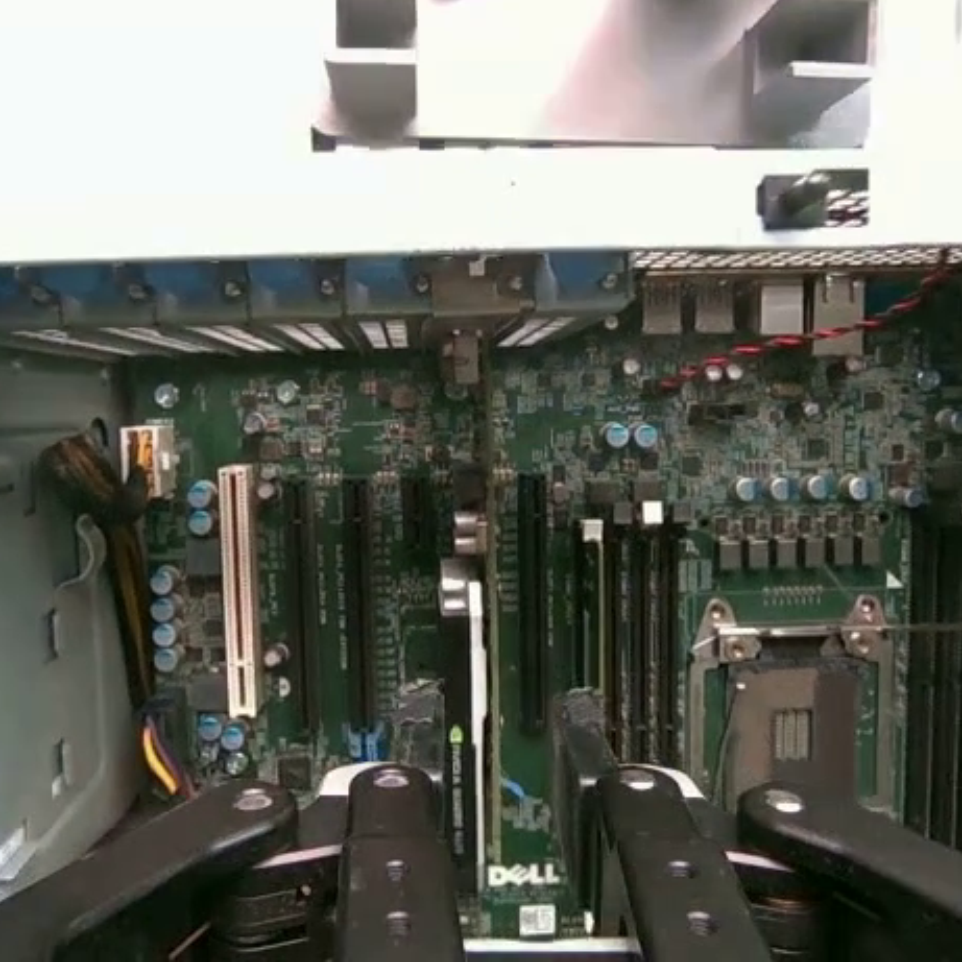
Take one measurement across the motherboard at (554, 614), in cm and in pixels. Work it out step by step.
Real size ≈ 27.7 cm
Opposite edges: (160, 679), (912, 557)
Size in pixels = sqrt((912 - 160)^2 + (679 - 557)^2) = 762 px
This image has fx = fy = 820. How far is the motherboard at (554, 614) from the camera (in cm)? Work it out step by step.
Depth = focal length * real size / size in pixels = 820 * 27.7 / 762 = 29.8 cm
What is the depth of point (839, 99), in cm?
28.5
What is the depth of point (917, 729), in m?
0.301
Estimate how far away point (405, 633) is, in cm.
29.5
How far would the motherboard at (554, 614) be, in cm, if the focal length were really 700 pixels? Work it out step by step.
Depth = focal length * real size / size in pixels = 700 * 27.7 / 762 = 25.4 cm
